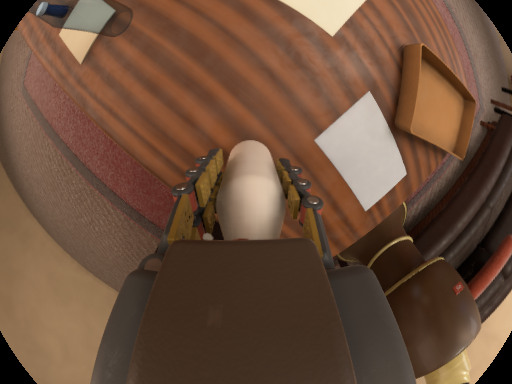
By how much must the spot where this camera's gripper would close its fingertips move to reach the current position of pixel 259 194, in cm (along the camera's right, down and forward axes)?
(0.8, 1.8, -4.7)

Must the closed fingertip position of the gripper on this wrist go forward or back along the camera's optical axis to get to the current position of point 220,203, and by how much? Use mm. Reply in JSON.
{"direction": "back", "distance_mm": 38}

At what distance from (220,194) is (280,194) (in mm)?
47

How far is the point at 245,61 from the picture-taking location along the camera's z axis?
0.207 metres

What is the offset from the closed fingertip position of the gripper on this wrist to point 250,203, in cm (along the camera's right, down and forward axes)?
(0.2, 2.4, -5.3)

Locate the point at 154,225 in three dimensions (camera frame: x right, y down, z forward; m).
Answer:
(-0.594, 0.196, 0.897)

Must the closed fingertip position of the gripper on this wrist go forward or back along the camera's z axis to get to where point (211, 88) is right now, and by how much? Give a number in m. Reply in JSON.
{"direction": "forward", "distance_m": 0.058}

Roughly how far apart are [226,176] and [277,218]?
0.062m

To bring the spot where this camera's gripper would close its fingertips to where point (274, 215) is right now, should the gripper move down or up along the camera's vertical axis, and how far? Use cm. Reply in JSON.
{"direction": "down", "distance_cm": 3.2}

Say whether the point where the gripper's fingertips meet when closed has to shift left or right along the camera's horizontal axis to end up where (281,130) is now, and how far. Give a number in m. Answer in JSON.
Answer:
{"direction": "right", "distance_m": 0.046}

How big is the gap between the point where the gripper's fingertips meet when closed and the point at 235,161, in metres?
0.020

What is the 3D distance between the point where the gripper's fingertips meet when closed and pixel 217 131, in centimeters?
13.5

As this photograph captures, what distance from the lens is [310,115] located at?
250mm

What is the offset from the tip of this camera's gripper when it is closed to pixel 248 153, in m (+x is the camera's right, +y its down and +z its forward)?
(-0.002, -0.024, 0.012)

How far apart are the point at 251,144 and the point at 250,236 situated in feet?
0.459

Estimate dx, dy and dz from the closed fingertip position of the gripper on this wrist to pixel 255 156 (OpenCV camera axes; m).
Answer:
(0.005, -0.019, 0.005)

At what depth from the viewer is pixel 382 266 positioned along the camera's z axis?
19.54 inches

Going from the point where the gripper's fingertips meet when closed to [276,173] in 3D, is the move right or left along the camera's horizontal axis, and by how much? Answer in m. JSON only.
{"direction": "right", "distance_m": 0.026}

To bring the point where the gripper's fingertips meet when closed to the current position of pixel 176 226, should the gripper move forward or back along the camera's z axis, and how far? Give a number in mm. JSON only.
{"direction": "back", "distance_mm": 95}

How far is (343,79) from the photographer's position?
216 mm
